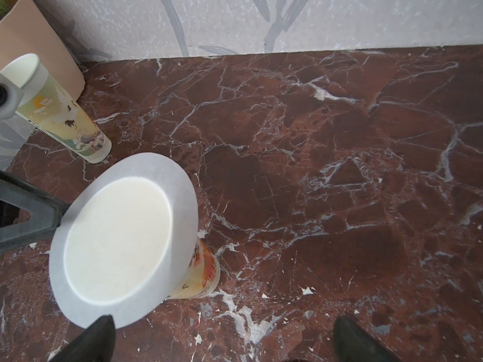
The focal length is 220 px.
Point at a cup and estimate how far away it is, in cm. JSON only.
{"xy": [48, 107], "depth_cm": 34.1}
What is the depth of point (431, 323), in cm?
22.2
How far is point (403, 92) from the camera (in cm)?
33.3
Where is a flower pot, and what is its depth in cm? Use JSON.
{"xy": [23, 35], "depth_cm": 43.8}
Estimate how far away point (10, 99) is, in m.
0.18
